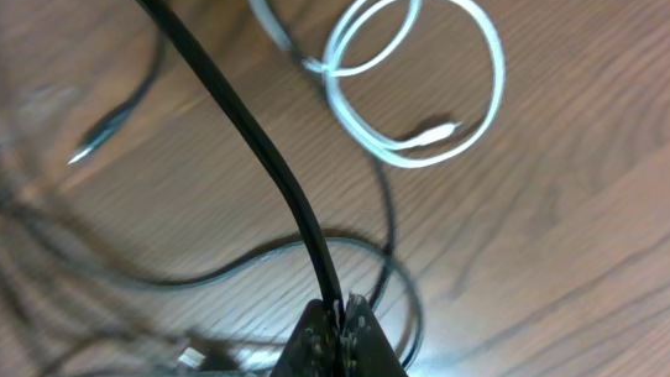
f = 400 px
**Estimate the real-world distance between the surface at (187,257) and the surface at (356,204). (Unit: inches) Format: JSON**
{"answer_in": 3.9}

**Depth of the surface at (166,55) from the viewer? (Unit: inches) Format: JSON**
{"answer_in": 8.5}

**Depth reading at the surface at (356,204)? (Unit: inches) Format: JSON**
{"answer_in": 9.2}

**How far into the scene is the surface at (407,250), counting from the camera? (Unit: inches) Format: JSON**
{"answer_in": 9.3}

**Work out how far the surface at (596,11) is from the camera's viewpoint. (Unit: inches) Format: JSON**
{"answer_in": 9.8}

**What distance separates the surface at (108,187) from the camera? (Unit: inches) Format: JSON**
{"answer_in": 8.4}

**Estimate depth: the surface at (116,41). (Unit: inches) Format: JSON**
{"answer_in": 8.4}

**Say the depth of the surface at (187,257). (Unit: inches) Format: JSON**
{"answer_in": 8.7}

